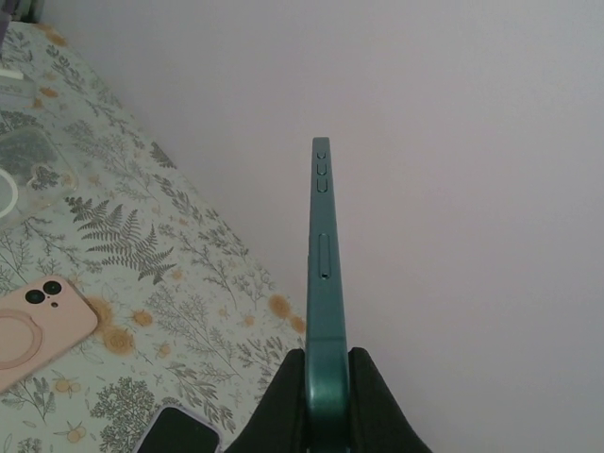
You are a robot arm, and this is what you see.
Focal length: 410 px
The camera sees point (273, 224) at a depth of 62.5 centimeters.
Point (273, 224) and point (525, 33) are 40.2 centimeters apart.
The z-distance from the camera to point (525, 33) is 39.3 centimeters.
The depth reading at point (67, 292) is 43.3 centimeters.
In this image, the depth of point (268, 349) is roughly 56.3 centimeters.
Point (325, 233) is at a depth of 11.3 centimeters.
